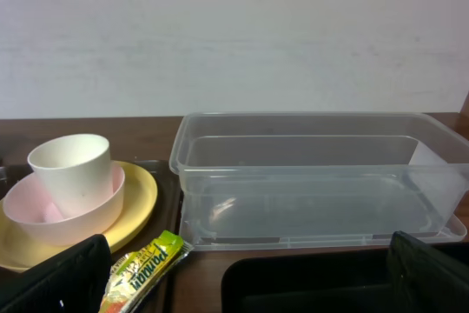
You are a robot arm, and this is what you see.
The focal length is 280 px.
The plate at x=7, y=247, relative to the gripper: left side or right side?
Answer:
Left.
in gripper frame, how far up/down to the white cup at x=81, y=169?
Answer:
Down 5.9 cm.
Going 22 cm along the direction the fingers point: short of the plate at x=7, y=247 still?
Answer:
No.
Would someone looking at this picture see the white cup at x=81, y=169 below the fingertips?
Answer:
No.
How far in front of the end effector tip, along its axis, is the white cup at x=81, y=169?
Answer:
Around 17.8 cm.
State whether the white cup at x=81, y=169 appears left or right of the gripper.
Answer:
Left.
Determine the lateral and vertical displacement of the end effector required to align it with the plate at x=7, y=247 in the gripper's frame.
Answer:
Left 24.5 cm, down 13.5 cm.
